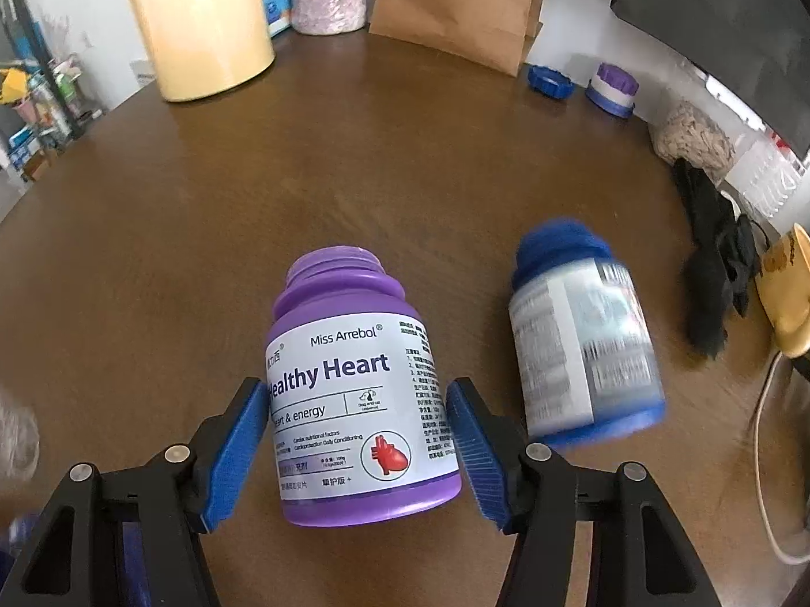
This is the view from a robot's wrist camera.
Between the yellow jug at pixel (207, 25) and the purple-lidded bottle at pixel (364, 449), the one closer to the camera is the purple-lidded bottle.
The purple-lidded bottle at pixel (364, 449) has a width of 5.4 centimetres.
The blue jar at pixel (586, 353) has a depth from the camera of 10.4 centimetres.
